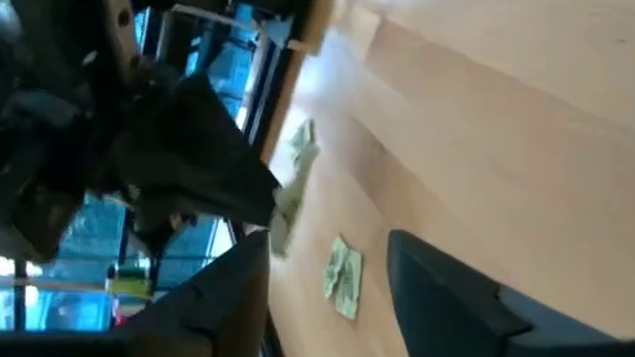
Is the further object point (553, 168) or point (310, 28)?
point (310, 28)

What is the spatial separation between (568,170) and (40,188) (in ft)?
0.853

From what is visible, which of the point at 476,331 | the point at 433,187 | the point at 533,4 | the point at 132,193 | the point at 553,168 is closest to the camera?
the point at 476,331

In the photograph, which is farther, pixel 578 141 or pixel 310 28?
pixel 310 28

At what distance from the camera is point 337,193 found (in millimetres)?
436

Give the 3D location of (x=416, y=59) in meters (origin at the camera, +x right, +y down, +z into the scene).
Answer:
(0.080, -0.097, 0.348)

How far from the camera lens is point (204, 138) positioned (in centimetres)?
19.6

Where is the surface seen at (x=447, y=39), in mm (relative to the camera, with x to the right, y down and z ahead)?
(96, -104, 319)

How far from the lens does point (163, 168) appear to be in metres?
0.189

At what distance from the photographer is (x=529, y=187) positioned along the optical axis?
0.245 meters

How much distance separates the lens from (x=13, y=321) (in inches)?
129.74

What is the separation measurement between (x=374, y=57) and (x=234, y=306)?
14.60 inches

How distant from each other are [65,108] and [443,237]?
0.806 ft

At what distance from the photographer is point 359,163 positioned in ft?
1.328

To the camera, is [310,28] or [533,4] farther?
[310,28]

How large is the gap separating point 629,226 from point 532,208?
49 mm

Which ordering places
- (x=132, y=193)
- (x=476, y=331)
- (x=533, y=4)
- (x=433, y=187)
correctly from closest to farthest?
(x=476, y=331) → (x=132, y=193) → (x=533, y=4) → (x=433, y=187)

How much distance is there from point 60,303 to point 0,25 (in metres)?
4.088

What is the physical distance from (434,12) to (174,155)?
248 mm

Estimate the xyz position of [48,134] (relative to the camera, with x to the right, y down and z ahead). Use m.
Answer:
(-0.122, -0.020, 0.178)

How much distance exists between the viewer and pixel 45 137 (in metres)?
0.177

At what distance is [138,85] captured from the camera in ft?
0.600

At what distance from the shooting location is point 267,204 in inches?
7.50
